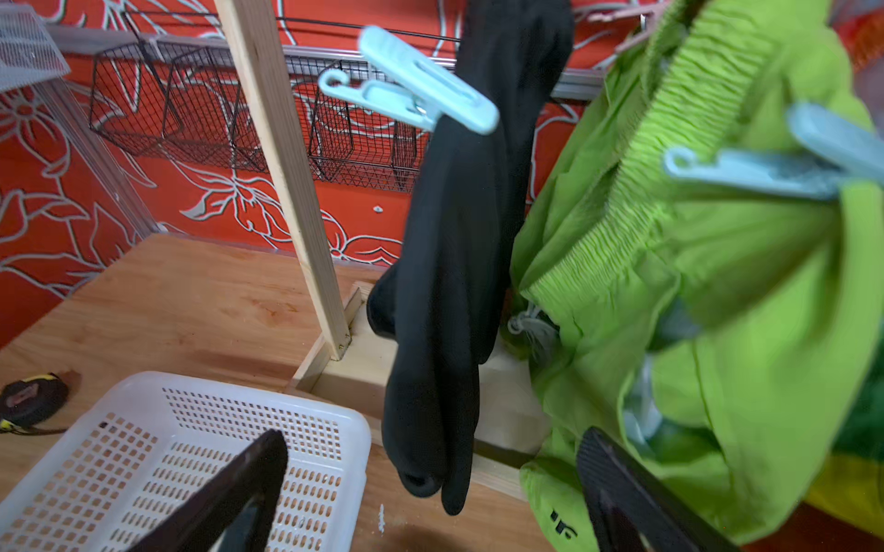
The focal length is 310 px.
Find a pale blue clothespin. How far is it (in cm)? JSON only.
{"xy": [431, 94], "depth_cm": 12.0}
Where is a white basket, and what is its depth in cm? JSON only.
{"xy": [167, 428], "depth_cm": 45.5}
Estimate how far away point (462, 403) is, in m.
0.20
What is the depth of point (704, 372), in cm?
12.7
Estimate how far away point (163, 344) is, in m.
0.57
